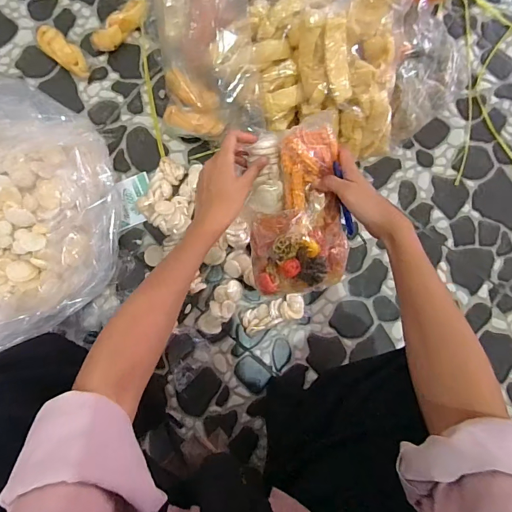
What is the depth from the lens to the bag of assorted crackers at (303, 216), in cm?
48.7
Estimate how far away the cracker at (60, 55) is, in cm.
74.4
